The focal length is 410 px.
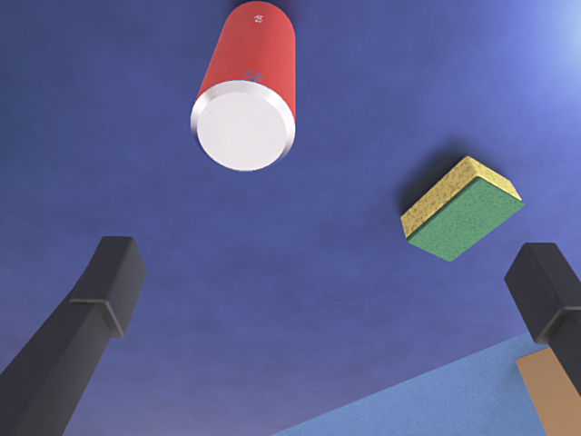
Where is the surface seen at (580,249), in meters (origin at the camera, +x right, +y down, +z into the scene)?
(0.326, 0.035, 0.456)

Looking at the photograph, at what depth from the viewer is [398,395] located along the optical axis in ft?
8.372

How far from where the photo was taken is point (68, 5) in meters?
0.288

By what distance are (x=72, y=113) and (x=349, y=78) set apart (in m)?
0.235

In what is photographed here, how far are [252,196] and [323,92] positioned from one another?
0.423 ft

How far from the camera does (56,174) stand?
39.0 cm

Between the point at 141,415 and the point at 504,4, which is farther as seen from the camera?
the point at 141,415

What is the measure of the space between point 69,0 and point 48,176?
174 mm

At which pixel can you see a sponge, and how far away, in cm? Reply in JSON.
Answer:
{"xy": [460, 210], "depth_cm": 36.9}

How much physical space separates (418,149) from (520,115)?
0.284 ft

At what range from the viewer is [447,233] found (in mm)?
390

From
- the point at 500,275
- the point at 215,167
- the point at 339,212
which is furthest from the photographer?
the point at 500,275

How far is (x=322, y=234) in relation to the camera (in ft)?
1.455

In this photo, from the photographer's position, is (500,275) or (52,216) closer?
(52,216)

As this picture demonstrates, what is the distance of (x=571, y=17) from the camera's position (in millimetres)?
291

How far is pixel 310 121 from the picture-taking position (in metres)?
0.349

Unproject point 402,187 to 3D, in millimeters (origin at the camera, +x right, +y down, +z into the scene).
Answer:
(110, -30, 398)

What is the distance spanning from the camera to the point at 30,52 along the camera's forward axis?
310 mm

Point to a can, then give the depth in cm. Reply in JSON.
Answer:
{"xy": [249, 91], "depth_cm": 18.9}
